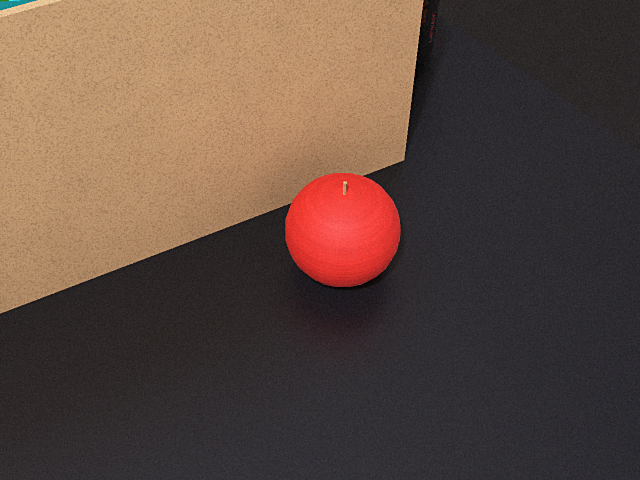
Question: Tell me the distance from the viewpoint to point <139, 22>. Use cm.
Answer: About 50.6 centimetres.

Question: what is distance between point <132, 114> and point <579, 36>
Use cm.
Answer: About 151.2 centimetres.

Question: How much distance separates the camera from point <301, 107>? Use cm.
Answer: About 61.6 centimetres.

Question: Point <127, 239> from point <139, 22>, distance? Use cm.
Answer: About 17.1 centimetres.

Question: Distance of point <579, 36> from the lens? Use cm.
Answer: About 187.7 centimetres.

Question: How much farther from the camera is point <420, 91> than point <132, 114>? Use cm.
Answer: About 21.5 centimetres.

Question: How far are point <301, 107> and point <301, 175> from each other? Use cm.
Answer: About 6.5 centimetres.

